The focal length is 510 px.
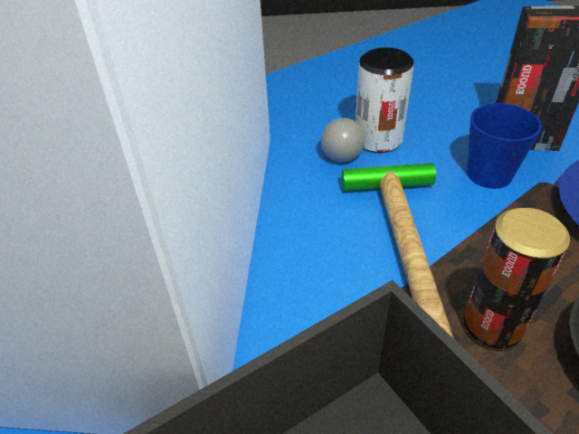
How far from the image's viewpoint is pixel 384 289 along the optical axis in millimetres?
380

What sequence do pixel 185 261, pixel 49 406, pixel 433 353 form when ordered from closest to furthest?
pixel 185 261 → pixel 433 353 → pixel 49 406

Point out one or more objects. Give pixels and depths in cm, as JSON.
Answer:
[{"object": "ball", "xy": [343, 139], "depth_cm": 64.6}, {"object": "cup", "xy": [498, 153], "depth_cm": 59.3}, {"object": "can", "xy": [514, 276], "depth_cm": 40.5}, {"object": "box", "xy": [553, 65], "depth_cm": 60.6}]

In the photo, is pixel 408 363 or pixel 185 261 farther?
pixel 408 363

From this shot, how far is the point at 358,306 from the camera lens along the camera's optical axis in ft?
1.214

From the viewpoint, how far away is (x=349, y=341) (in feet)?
1.278

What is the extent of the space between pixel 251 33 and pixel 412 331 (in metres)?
0.342

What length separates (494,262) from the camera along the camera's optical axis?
415 mm

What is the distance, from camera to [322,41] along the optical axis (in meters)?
2.746

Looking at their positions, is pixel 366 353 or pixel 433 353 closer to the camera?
pixel 433 353

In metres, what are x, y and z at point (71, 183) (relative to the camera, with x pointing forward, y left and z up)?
(0.230, 0.099, 0.015)

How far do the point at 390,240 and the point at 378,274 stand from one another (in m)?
0.052

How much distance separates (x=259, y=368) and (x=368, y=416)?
144mm

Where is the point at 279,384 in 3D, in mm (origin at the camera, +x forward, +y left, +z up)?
(367, 7, -120)

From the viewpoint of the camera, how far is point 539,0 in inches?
40.62

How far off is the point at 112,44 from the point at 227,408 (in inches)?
9.74

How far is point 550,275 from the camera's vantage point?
404 mm

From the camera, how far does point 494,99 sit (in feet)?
2.567
